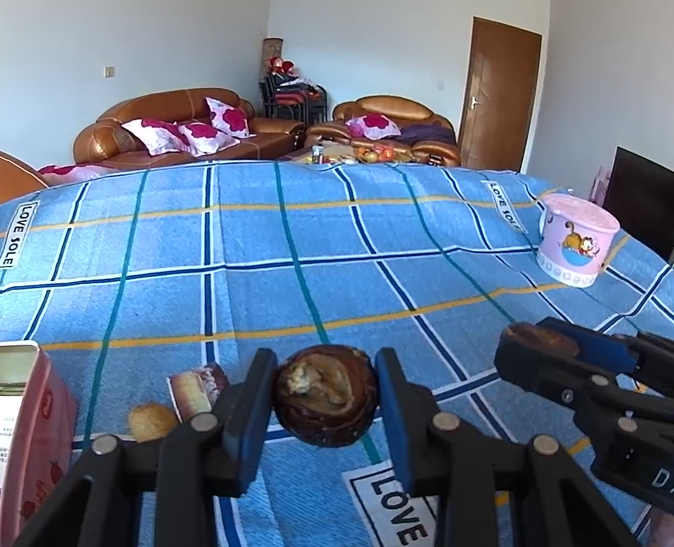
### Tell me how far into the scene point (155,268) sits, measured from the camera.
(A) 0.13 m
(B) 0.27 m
(B) 0.27 m

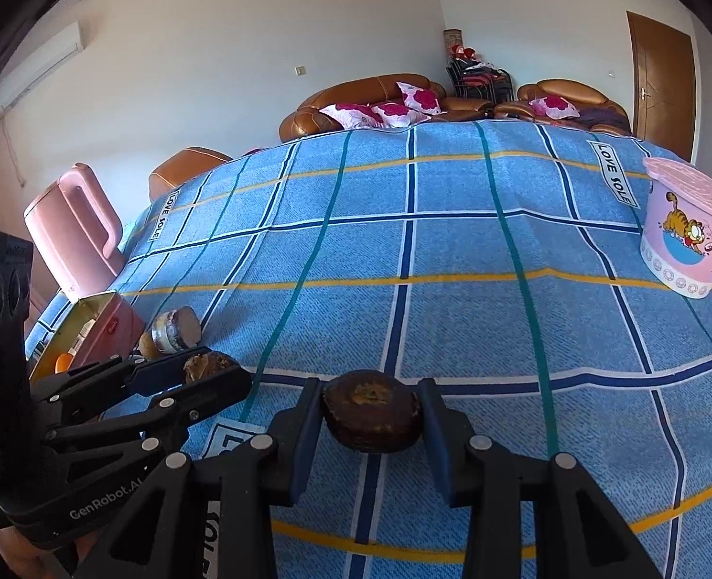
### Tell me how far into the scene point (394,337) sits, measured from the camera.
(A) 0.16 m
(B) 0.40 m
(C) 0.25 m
(A) 0.16 m

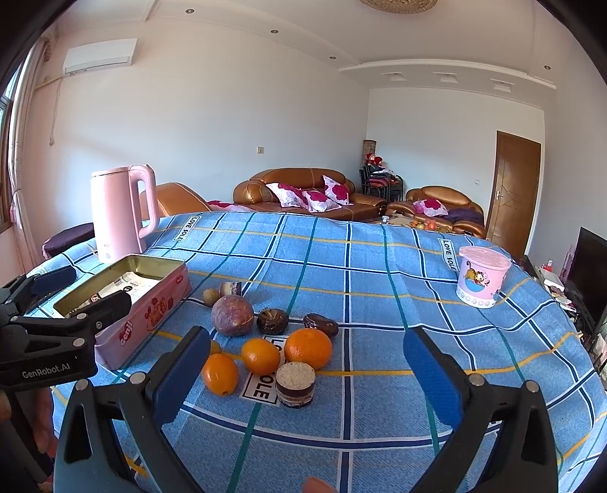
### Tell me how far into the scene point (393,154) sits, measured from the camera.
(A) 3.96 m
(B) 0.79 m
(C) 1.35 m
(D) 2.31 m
(A) 3.96 m

